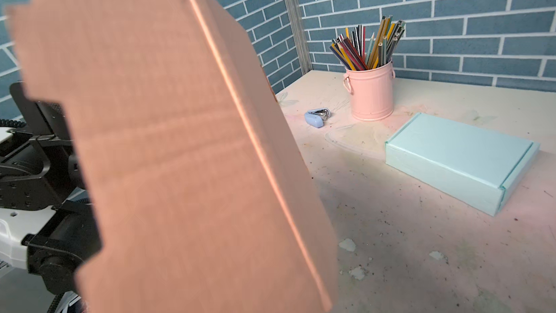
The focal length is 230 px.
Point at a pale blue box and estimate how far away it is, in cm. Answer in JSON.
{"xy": [474, 162], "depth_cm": 30.7}
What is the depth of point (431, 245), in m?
0.283
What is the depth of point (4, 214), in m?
0.272
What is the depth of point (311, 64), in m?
0.928
